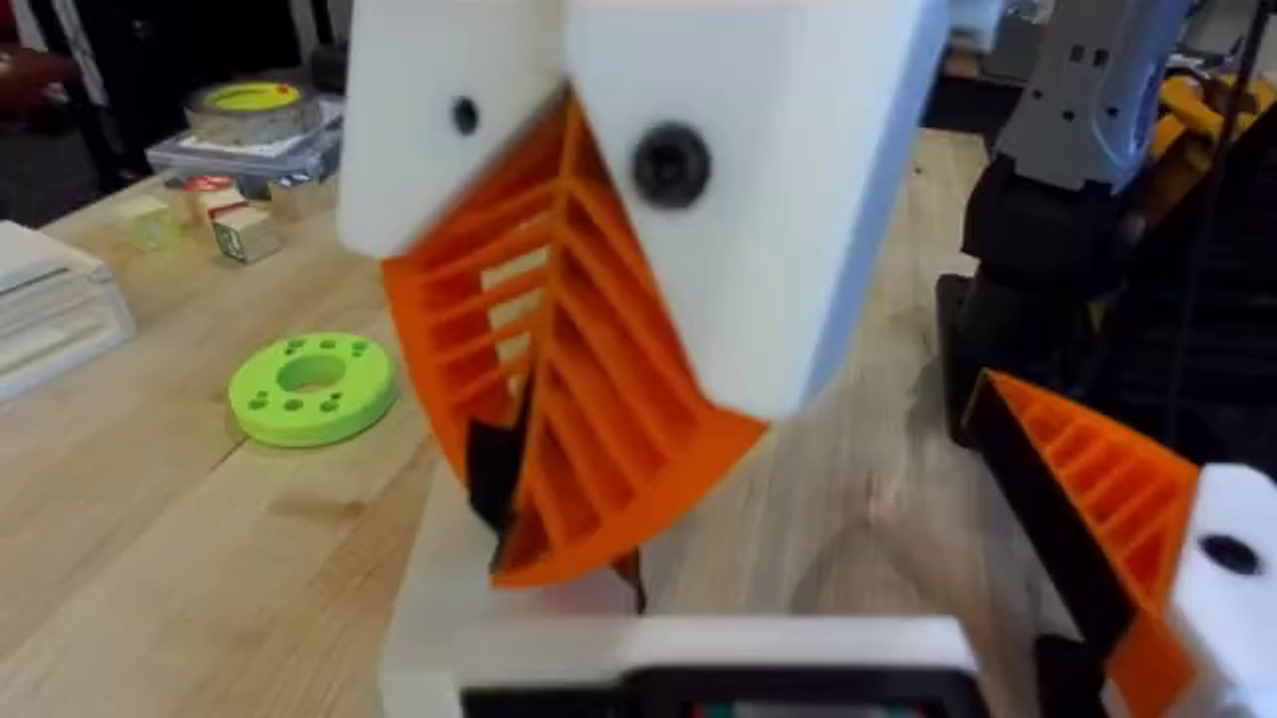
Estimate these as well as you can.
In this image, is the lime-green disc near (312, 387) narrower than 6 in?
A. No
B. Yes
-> B
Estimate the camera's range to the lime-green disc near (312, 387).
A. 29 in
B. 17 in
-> B
